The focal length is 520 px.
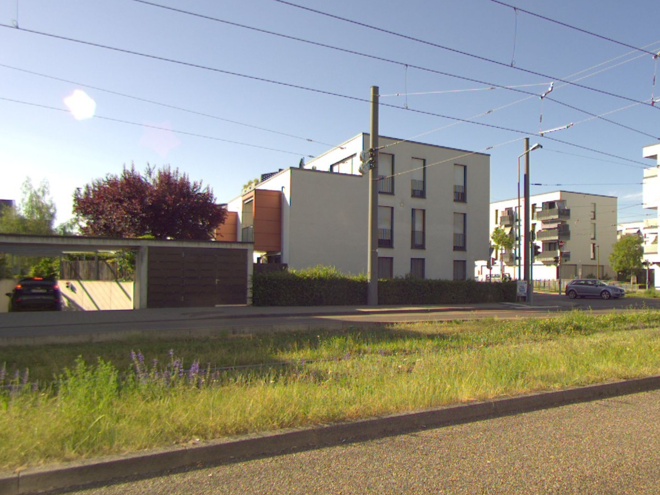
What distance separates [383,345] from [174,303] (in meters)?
13.0

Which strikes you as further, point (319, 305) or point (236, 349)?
point (319, 305)

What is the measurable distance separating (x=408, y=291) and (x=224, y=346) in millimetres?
16795

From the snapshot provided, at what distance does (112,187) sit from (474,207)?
20883 mm

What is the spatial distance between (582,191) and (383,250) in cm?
5677

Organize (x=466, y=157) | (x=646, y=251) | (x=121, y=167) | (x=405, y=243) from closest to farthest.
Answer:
(x=121, y=167) → (x=405, y=243) → (x=466, y=157) → (x=646, y=251)

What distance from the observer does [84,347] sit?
998 centimetres

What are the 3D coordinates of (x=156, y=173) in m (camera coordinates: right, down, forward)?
(-9.31, -3.86, 29.65)

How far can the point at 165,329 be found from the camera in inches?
484

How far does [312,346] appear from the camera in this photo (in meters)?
10.0

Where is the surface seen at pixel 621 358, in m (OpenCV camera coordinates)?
(4.34, 1.58, 7.37)

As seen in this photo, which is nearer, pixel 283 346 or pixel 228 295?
pixel 283 346

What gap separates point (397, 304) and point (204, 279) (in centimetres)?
799

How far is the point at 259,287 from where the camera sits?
887 inches

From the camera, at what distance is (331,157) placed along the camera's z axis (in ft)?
109

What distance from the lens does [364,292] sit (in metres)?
24.8

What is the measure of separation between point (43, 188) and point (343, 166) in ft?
125

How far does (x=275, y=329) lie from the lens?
1284cm

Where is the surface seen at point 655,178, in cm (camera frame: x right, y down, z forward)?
(3761, -769, 5729)

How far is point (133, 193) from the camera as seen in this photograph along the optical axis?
92.0ft

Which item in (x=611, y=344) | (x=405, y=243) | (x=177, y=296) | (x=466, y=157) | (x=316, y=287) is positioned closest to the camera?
(x=611, y=344)

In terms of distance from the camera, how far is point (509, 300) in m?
26.6
